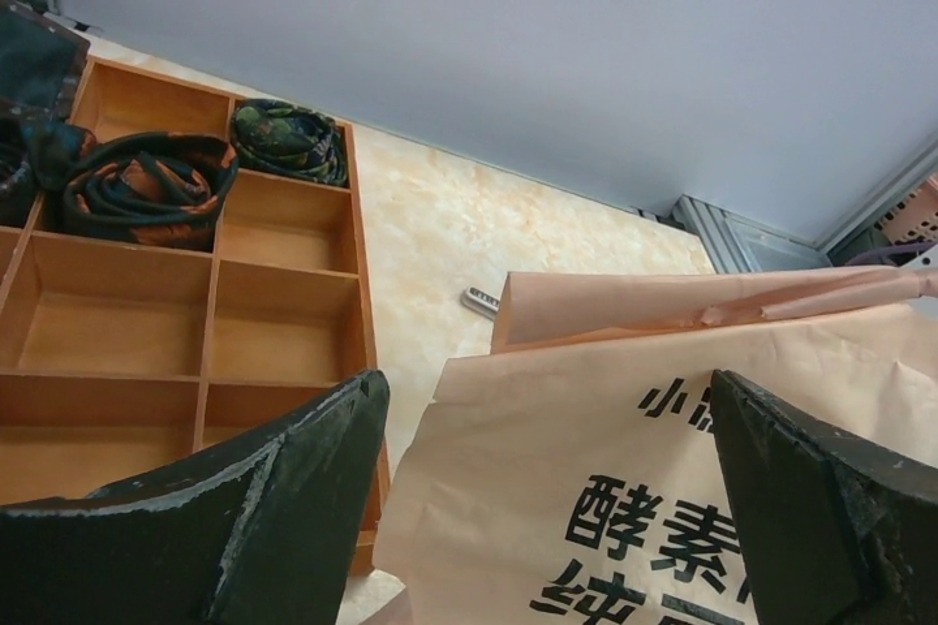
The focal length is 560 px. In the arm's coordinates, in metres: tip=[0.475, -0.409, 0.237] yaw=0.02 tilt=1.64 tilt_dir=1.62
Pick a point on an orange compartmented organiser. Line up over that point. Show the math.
Orange compartmented organiser: at (158, 345)
Where the gripper would land: (545, 385)
Offset right in the picture ≈ -0.160 m
Offset up in the picture ≈ 0.120 m
Picture right, in the arm's axes = (cos(yaw), sin(yaw)) = (cos(0.02), sin(0.02)) = (1.000, 0.020)
Picture up, in the arm's axes = (-sin(yaw), cos(yaw)) = (-0.020, 1.000)
Move = offset right × picture right + offset up × picture up = -0.160 × (1.000, 0.020) + 0.120 × (-0.020, 1.000) = (-0.162, 0.117) m
New position = tip + move = (0.475, -0.409) + (-0.162, 0.117) = (0.313, -0.292) m
Distance to move = √((-0.162)² + 0.117²) = 0.200 m
Lined up before the move (within 0.02 m)? 0.200 ≥ 0.02, so no
